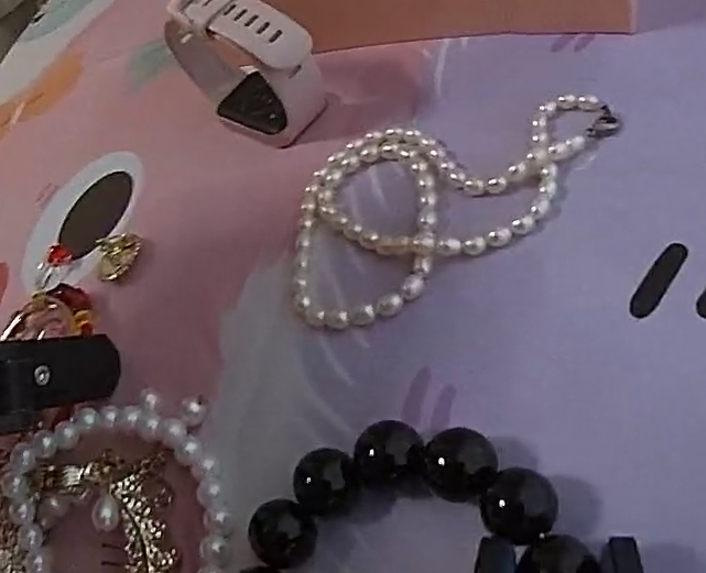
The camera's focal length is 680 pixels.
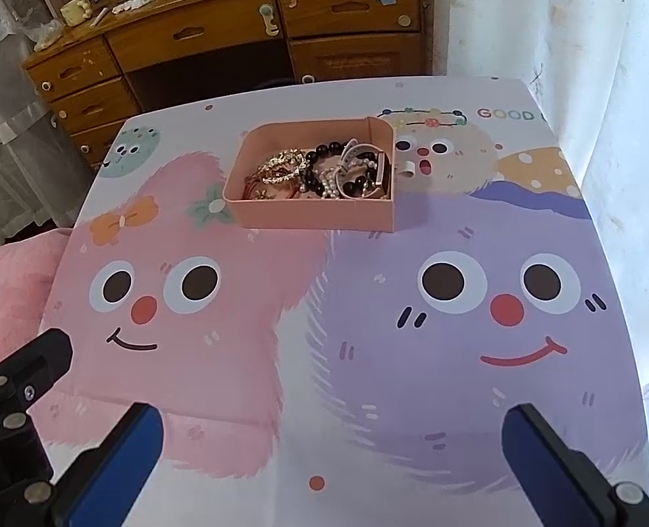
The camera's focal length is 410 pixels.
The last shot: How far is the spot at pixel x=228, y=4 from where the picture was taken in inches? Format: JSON {"result_in": 32.4}
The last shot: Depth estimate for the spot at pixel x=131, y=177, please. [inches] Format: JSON {"result_in": 20.8}
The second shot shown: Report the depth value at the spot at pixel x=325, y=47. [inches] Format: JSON {"result_in": 36.5}
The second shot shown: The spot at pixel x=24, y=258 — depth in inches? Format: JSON {"result_in": 26.2}
